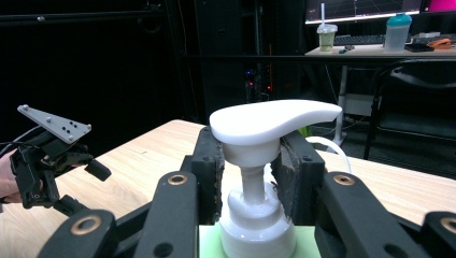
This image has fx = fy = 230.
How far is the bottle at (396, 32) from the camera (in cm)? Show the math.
Physical size ≈ 8.7 cm
Endpoints: (386, 29), (406, 35)
Size in pixels = √((406 - 386)² + (35 - 29)²) = 21 px
Distance from the camera = focal length · physical size / size in pixels = 230 · 8.7 / 21 = 95.3 cm
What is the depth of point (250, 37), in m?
2.186
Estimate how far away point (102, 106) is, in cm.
140.0
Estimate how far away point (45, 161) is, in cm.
32.3
